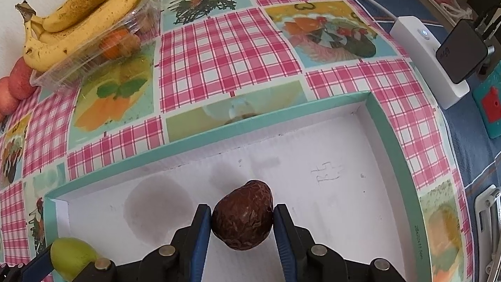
Which side of the image would the green fruit at (x=70, y=253) move toward on its way to the dark fruit at (x=241, y=218), the left or the right?
Right.
Hey, quick question: would the dark fruit at (x=241, y=218) be narrow enough for the gripper if the fingers open to 19 mm? Answer yes or no.
No.
